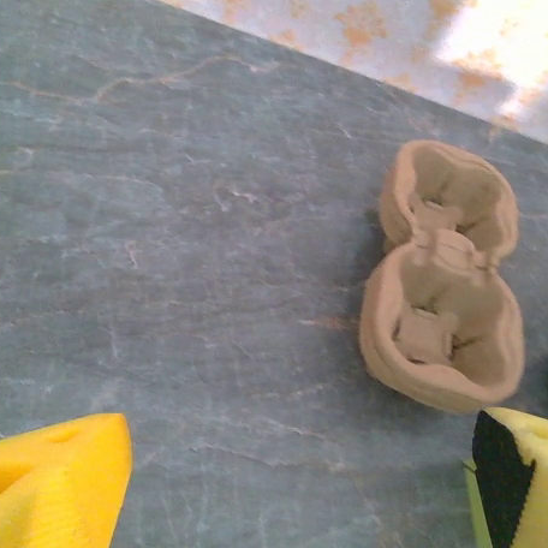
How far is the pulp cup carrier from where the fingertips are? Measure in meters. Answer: 0.272 metres.
